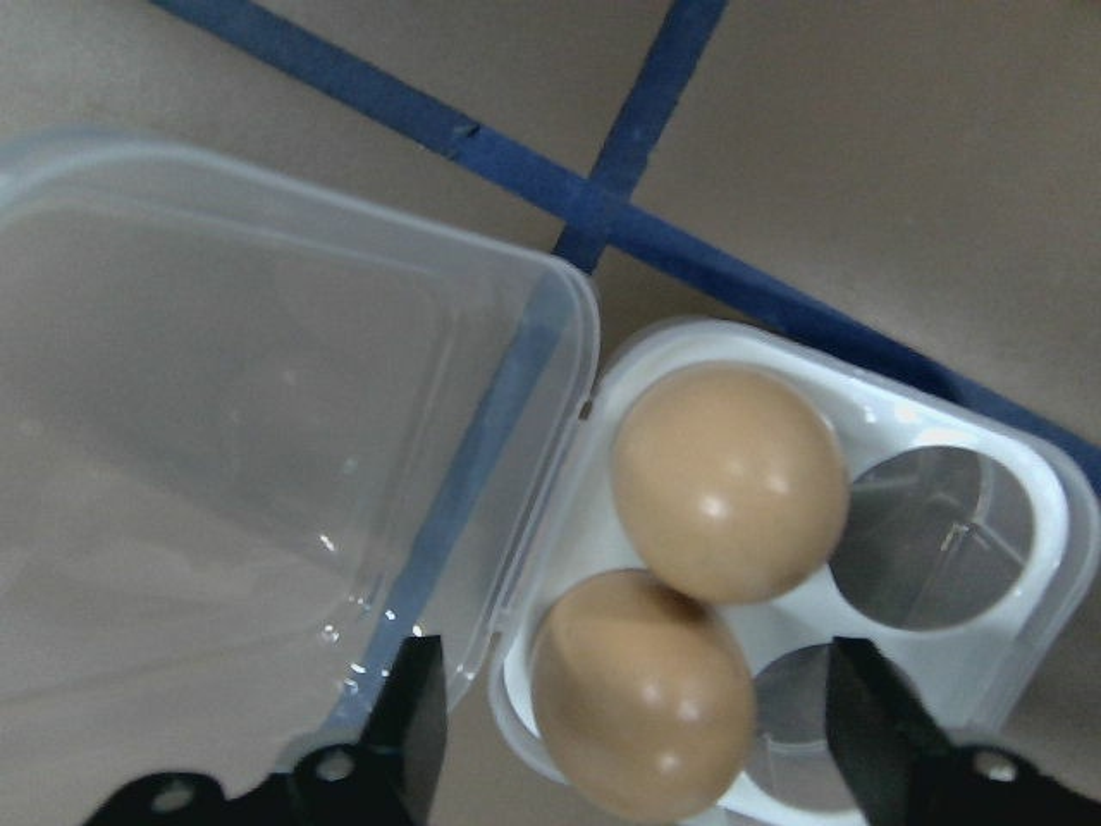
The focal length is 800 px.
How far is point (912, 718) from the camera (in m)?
0.115
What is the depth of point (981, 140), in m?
0.169
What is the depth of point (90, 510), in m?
0.190
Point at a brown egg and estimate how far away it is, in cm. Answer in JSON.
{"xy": [644, 704], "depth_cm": 14.0}
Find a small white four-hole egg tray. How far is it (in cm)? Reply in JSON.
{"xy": [969, 670], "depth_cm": 16.4}
